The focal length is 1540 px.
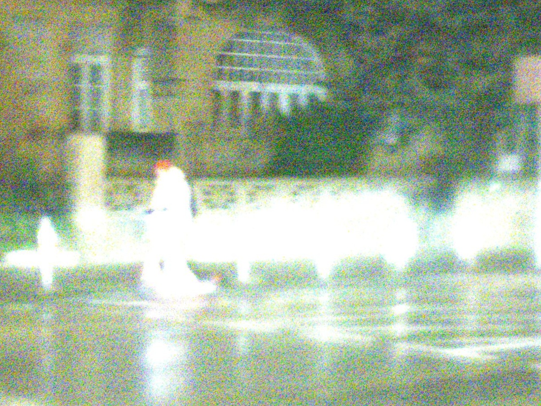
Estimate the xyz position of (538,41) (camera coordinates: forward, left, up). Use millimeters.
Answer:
(28252, -4948, 2961)

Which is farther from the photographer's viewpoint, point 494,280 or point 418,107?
point 418,107

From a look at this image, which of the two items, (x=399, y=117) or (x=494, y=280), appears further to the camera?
(x=399, y=117)

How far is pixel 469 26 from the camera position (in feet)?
91.0

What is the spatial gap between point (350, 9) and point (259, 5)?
78.1 inches

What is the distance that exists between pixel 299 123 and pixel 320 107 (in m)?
0.89

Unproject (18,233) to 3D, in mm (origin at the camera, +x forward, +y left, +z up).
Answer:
(23123, 3767, -449)

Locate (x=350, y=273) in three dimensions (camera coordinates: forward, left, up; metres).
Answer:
(22.68, -1.18, -1.03)

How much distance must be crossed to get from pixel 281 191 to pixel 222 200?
1.19 metres

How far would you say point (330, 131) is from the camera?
30000 mm

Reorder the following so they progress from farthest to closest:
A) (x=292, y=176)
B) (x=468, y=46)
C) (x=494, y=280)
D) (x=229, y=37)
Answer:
(x=229, y=37), (x=468, y=46), (x=292, y=176), (x=494, y=280)

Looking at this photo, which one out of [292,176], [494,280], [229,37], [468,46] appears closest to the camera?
[494,280]

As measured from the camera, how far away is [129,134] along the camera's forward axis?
2847 centimetres

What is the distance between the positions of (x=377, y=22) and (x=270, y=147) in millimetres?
3186

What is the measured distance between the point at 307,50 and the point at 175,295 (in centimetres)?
1250

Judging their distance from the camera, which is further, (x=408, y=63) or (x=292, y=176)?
(x=408, y=63)

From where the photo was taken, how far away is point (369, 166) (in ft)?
100

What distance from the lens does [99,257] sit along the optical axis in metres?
23.4

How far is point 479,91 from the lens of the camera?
89.6 feet

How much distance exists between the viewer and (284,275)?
22.2m

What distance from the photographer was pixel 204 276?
65.8ft

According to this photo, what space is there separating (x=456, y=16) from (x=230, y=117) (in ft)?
14.7

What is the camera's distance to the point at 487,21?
27.9 m
